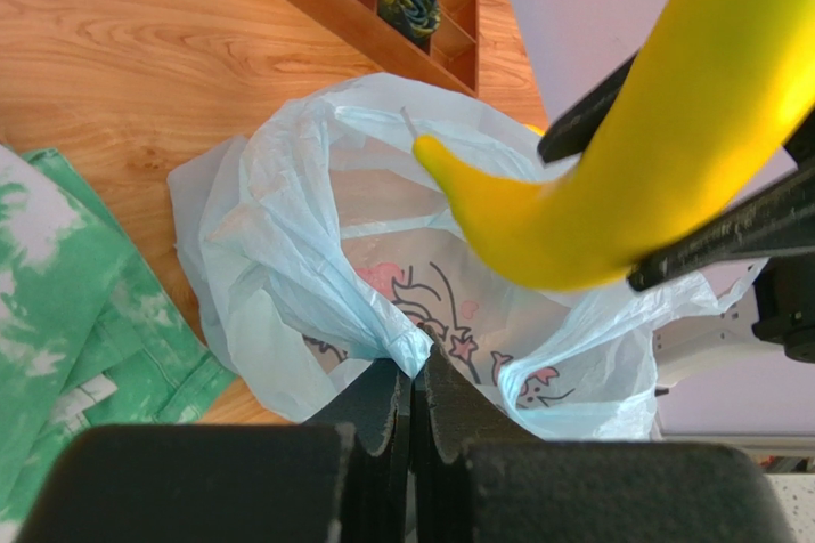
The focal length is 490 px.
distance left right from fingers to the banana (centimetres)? right: 5.9 centimetres
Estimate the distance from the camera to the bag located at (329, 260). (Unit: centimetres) 11.9 centimetres
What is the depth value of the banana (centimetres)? 8.6 centimetres
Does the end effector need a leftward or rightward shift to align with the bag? left
